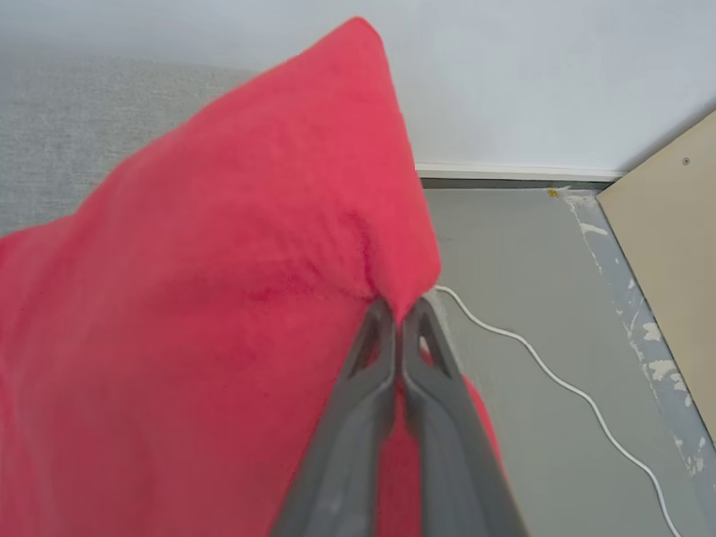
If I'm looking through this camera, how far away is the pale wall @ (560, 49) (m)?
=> Around 0.565 meters.
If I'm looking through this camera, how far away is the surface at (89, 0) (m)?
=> Around 0.415 meters.
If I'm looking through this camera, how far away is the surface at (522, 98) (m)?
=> Around 0.628 meters.
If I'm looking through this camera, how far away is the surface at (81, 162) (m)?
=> Around 0.288 meters.
